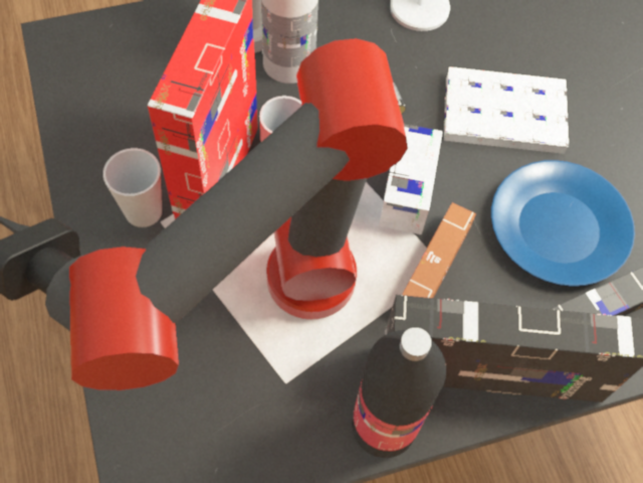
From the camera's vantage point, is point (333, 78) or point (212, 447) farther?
point (212, 447)

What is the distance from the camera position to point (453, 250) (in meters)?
1.198

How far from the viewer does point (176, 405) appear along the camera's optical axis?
1118 mm

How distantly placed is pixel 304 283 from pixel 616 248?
49.0 centimetres

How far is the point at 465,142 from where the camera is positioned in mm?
1339

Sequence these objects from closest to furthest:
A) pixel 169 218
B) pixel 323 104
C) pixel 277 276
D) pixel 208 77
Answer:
pixel 323 104 < pixel 208 77 < pixel 277 276 < pixel 169 218

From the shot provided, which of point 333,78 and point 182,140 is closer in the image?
point 333,78

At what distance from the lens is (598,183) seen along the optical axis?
1289 millimetres

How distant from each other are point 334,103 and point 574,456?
1350 millimetres

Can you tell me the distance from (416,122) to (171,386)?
0.580 m

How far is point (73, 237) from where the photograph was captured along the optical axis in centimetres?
88.7

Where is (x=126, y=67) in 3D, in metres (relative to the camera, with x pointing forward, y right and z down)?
(1.385, -0.327, -0.290)

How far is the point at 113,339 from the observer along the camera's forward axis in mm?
747

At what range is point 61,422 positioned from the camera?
1.866 metres

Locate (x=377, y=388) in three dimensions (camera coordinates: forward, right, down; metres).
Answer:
(0.895, 0.060, 0.159)

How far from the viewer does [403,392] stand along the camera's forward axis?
88.0 centimetres

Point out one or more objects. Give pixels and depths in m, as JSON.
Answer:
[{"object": "bottle", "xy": [397, 391], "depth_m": 0.881}, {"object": "plate", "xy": [563, 222], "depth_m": 1.272}, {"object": "box", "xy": [412, 182], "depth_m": 1.212}]

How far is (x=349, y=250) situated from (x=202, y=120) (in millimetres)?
259
